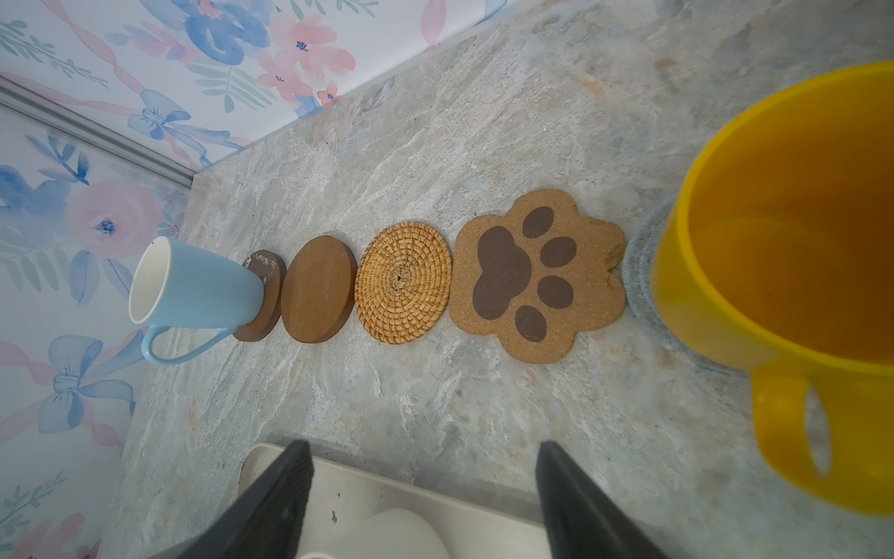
In which direction and by how much should the end effector translate sideways to align with the blue-grey crocheted round coaster located at (x=639, y=262) in cm? Return JSON. Positive means left. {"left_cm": -13.5}
Along the line the hand is pointing, how far ahead of the fingertips does the yellow mug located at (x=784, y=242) lie in cm? Return JSON. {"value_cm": 8.4}
How far are the pincers' tips from the cork paw-shaped coaster located at (x=537, y=275) in cm? Return JSON. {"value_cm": 15.9}
How far is the yellow mug displaced vertically from the end effector's aim, in the end effector frame in cm? Return JSON. Use signs: + is up. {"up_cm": 3.3}
How far forward, along the gripper's axis, is the blue-grey crocheted round coaster located at (x=639, y=262) from the tips of the jaws in cm? Return JSON. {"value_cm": 11.2}
What direction, left or right, puts the gripper in line with the yellow mug? Return JSON. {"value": "right"}
